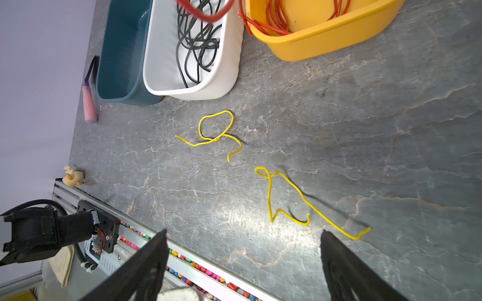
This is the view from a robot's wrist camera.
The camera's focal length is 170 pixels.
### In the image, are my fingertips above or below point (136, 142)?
below

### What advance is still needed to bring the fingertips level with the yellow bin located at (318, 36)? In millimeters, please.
134 mm

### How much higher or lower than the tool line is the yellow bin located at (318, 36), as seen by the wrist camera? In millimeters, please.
102 mm up

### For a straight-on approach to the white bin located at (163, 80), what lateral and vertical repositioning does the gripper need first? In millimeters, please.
141 mm left, 47 mm up

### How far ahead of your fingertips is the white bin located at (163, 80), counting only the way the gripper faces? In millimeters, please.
259 mm

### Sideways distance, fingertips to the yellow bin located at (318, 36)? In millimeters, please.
77 mm right

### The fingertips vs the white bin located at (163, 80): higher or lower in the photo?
lower

